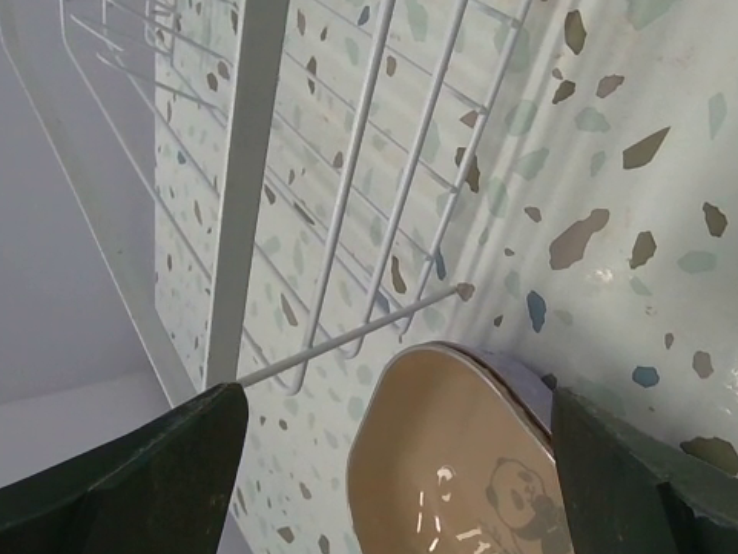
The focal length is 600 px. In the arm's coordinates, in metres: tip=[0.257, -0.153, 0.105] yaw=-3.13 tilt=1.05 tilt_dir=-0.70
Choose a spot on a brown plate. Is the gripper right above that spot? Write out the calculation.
Brown plate: at (459, 524)
Spot straight below the gripper: (620, 334)
Gap right in the picture ≈ -0.067 m
Gap up in the picture ≈ -0.106 m
Picture right, in the arm's axes = (cos(yaw), sin(yaw)) = (cos(-3.13), sin(-3.13)) = (-1.000, -0.012)
Picture up, in the arm's axes = (-sin(yaw), cos(yaw)) = (0.012, -1.000)
Move = gap right × picture right + gap up × picture up = -0.067 × (-1.000, -0.012) + (-0.106) × (0.012, -1.000) = (0.066, 0.107) m
Target = tip + move = (0.257, -0.153) + (0.066, 0.107) = (0.323, -0.046) m
Length of the move = √(0.066² + 0.107²) = 0.126 m
Lined up (within 0.02 m)? 0.126 ≥ 0.02, so no
